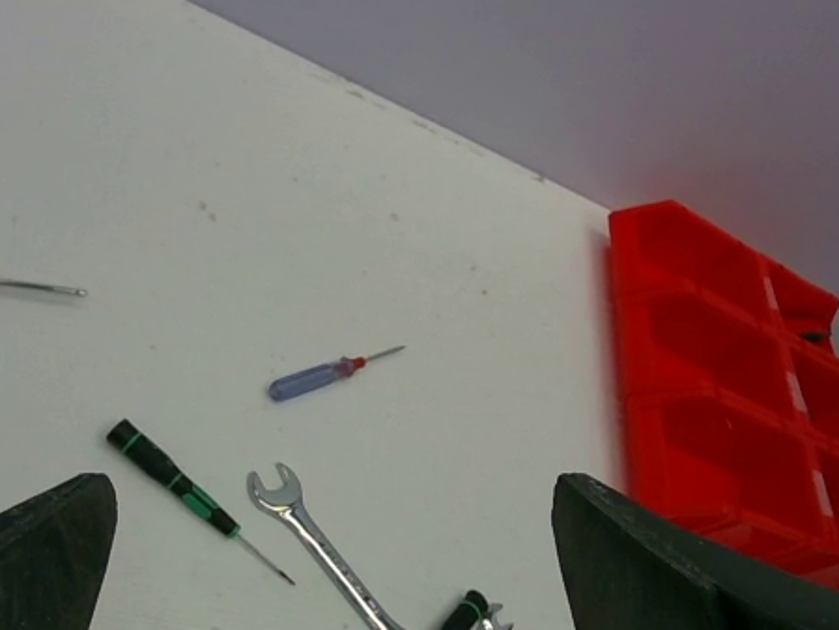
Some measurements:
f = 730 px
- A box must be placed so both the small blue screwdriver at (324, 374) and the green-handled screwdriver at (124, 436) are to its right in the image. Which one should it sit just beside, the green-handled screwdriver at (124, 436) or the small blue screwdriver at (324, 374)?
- the green-handled screwdriver
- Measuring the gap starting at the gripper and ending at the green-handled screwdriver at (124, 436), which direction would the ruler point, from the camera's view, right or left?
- left
